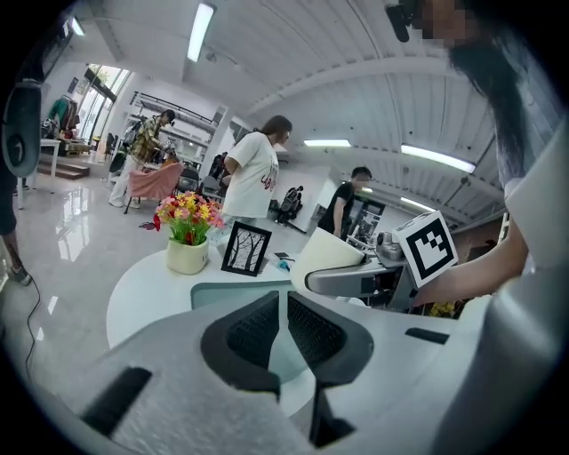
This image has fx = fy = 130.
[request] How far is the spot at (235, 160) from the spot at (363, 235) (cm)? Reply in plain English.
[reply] The actual distance between the spot at (235, 160) and the spot at (363, 235) is close to 308.1 cm.
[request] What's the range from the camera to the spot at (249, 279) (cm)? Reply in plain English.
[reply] Seen from the camera, the spot at (249, 279) lies at a depth of 38.0 cm.
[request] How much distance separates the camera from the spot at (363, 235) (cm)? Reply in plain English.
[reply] The camera depth at the spot at (363, 235) is 290.3 cm.
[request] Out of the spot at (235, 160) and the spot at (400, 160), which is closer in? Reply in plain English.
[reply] Of the spot at (235, 160) and the spot at (400, 160), the lower depth value goes to the spot at (235, 160).
